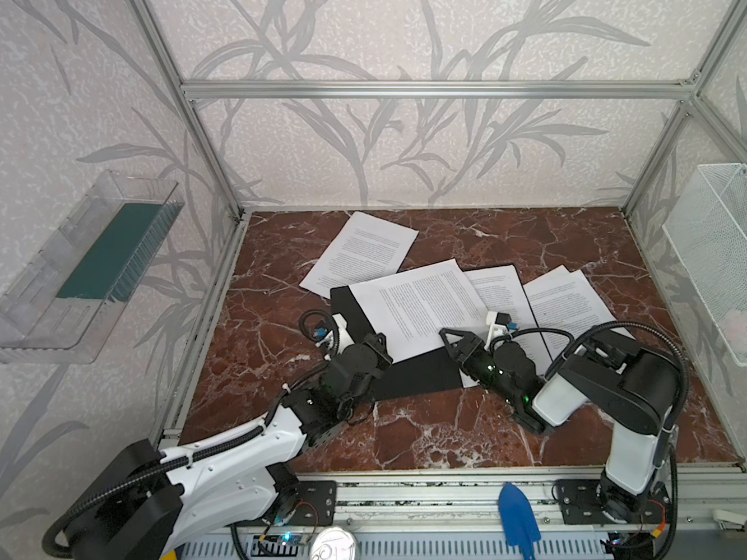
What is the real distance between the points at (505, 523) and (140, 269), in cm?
76.2
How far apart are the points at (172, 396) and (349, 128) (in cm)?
76.0
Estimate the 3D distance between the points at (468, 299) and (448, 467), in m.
0.364
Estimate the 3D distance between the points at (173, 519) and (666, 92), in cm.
118.3
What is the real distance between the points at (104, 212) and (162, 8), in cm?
43.0
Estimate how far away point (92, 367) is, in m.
0.734
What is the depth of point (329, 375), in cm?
62.7
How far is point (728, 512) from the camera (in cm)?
72.6
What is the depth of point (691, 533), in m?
0.727
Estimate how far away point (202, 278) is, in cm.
110.2
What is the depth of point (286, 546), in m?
0.733
